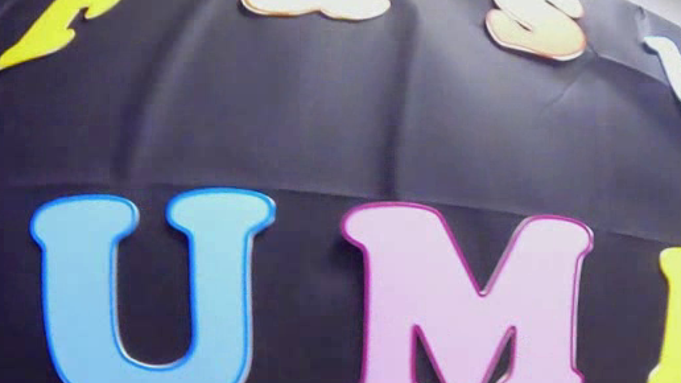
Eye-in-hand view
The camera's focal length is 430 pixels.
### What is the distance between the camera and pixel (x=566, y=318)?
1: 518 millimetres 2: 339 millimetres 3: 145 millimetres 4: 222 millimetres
1

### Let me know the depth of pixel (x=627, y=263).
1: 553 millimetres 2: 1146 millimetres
1

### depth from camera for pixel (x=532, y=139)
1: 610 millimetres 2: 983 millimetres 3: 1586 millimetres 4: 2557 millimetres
1

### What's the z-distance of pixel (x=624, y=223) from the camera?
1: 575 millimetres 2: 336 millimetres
1

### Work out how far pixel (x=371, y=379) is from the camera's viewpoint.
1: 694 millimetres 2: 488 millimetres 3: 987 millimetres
2

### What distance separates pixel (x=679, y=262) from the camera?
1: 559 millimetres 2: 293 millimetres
1

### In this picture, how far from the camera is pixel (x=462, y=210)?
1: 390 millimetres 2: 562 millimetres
2

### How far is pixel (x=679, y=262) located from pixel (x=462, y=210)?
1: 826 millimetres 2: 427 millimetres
2

